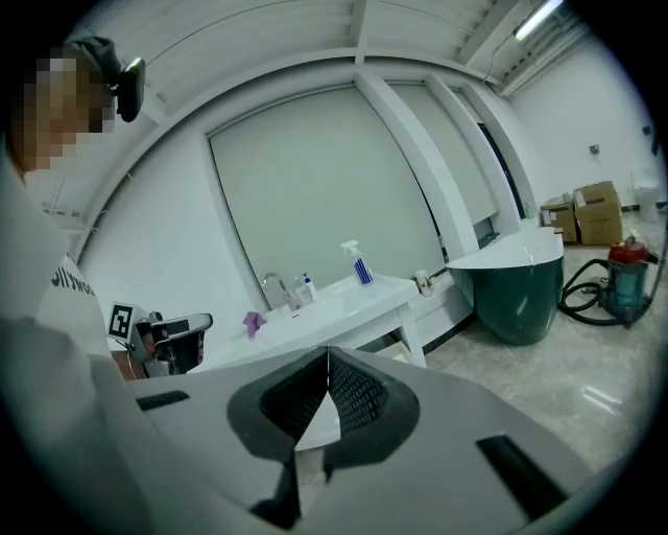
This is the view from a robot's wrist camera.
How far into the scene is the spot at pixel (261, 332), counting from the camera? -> Close to 79.5 centimeters.
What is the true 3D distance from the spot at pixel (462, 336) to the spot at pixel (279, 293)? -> Roughly 147.3 centimeters.
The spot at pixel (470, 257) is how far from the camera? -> Depth: 94.1 centimeters.
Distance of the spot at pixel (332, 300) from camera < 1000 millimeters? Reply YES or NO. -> YES
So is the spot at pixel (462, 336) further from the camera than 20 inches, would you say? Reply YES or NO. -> YES
